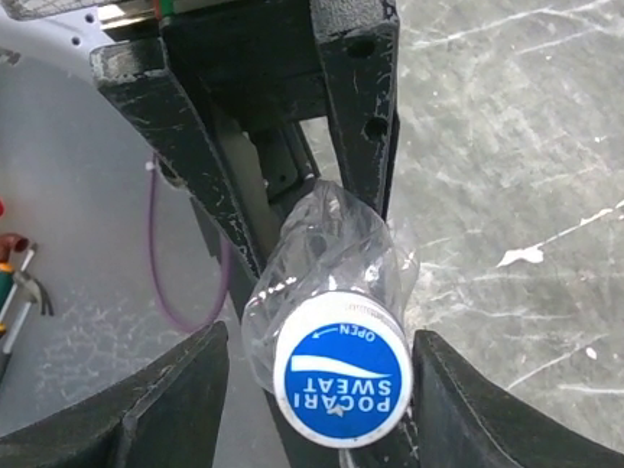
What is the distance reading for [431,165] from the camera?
0.50 m

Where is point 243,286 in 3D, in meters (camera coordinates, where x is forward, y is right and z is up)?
(0.564, -0.061, -0.048)

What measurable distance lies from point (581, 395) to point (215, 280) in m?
0.33

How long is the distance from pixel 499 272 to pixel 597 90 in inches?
5.89

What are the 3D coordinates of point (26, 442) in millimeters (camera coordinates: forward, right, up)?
(80, -36, -27)

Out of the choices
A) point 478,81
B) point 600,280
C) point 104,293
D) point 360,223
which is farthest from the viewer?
point 104,293

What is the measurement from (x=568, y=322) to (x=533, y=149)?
0.13 m

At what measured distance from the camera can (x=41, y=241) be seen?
0.70 metres

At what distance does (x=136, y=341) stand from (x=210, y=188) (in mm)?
447

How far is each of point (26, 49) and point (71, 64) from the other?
29mm

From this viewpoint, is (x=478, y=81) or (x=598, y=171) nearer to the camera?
(x=598, y=171)

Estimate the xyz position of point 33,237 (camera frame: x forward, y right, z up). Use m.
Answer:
(0.710, -0.309, -0.005)

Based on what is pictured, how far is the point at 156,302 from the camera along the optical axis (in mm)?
610

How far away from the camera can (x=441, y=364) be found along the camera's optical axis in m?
0.11

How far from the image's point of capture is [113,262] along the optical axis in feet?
2.12

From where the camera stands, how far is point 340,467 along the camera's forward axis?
492mm

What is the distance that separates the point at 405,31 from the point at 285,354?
1.507 feet

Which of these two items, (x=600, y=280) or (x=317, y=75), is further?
(x=600, y=280)

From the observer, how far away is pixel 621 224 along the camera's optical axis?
0.43 meters

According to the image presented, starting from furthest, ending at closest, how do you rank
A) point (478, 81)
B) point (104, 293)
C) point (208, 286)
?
point (104, 293) → point (208, 286) → point (478, 81)

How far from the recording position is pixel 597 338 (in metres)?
0.42

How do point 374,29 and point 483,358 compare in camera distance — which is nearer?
point 374,29

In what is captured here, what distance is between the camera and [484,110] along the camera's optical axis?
0.49 metres
